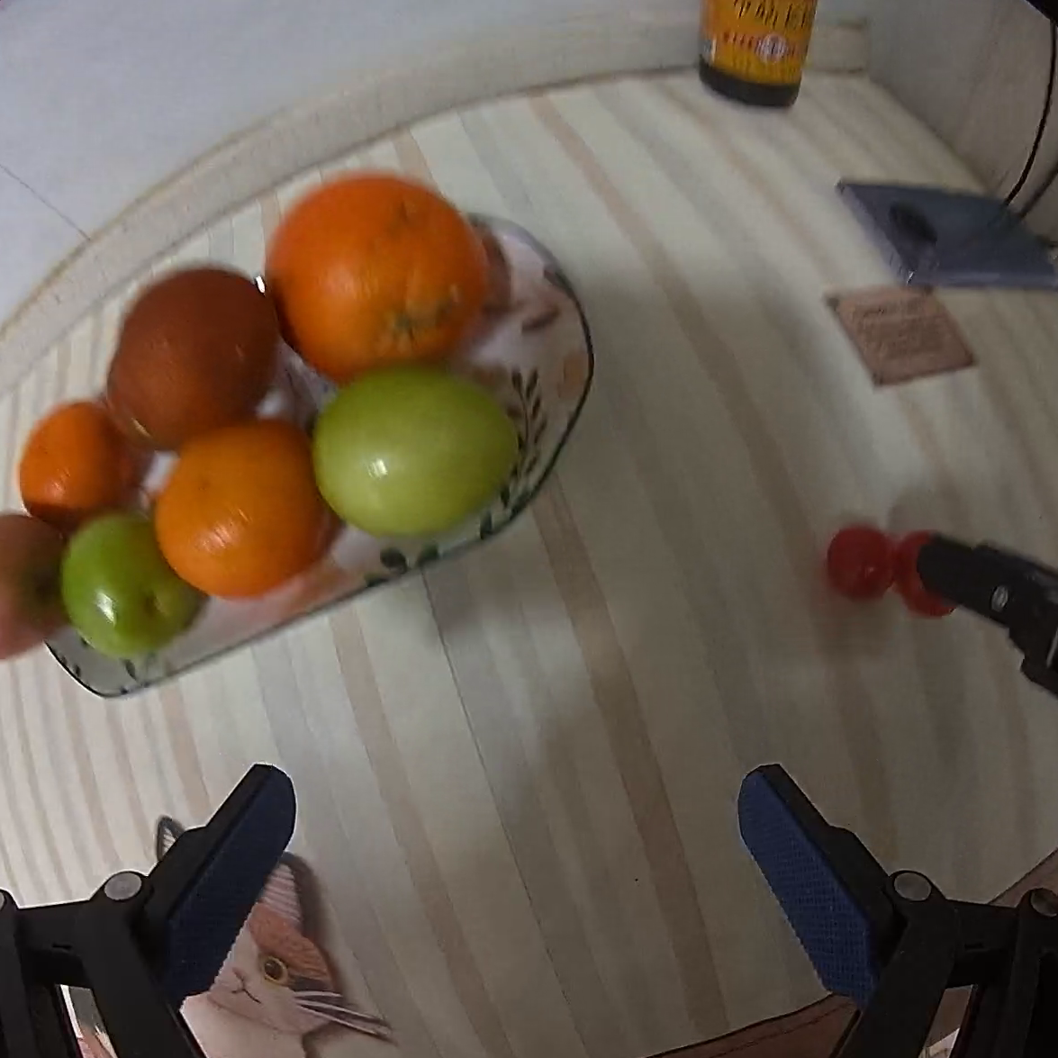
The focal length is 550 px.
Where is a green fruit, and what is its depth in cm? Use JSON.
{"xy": [417, 449], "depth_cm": 14.2}
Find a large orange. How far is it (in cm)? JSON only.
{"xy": [376, 266], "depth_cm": 13.1}
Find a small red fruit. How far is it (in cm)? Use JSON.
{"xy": [862, 555], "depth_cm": 15.7}
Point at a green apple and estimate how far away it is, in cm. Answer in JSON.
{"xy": [122, 592], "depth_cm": 15.7}
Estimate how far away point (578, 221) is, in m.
0.20
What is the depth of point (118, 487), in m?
0.20
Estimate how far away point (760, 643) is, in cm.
17.6
